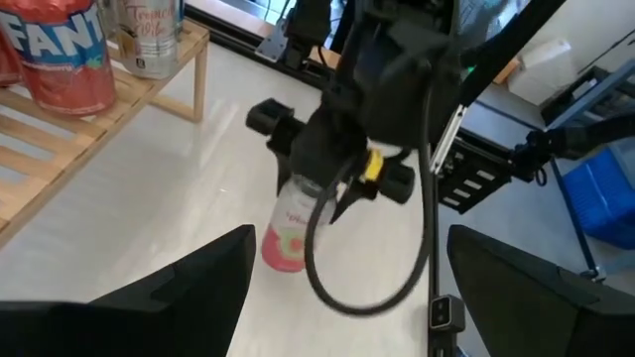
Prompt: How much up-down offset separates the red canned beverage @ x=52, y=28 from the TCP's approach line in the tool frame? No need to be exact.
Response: up: 81 millimeters

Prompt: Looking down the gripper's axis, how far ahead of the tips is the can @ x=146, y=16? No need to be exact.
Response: 238 millimeters

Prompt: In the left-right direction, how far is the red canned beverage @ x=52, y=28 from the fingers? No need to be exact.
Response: left: 202 millimeters

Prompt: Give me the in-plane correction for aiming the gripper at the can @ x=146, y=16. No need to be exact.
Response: left: 175 millimeters, up: 100 millimeters

